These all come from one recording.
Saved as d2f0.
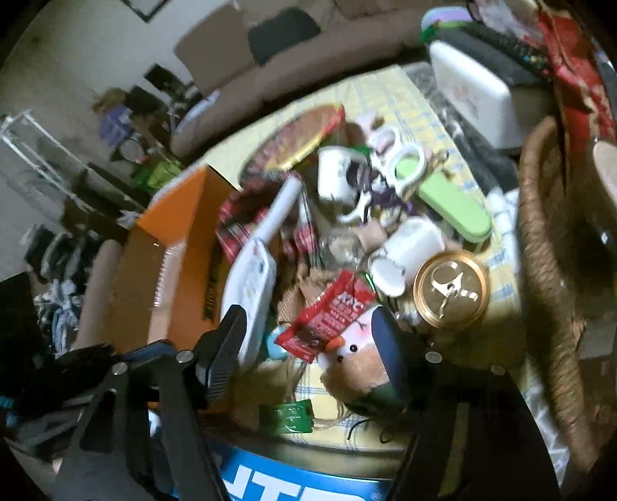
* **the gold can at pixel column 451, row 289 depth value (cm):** 12
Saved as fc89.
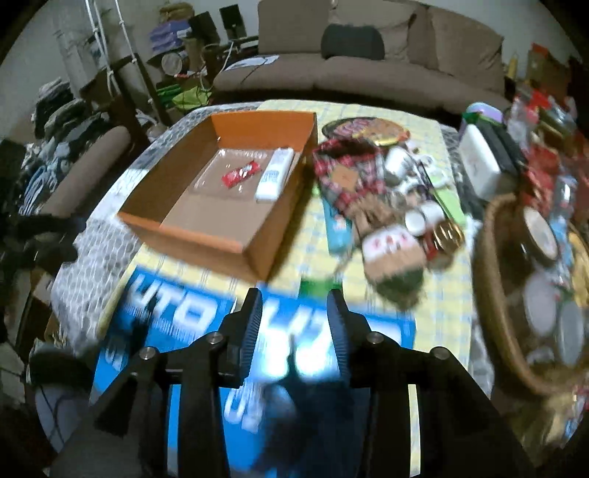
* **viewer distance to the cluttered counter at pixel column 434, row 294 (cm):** 25
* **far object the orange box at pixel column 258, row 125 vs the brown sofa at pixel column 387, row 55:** brown sofa
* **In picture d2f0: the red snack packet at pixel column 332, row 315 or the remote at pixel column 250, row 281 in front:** red snack packet
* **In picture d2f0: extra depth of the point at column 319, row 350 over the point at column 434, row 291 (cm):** 3
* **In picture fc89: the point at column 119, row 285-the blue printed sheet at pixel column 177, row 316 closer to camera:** blue printed sheet at pixel column 177, row 316
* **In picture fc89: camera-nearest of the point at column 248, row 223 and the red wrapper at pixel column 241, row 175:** point at column 248, row 223
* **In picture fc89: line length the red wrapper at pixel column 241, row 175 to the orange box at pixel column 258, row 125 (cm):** 11
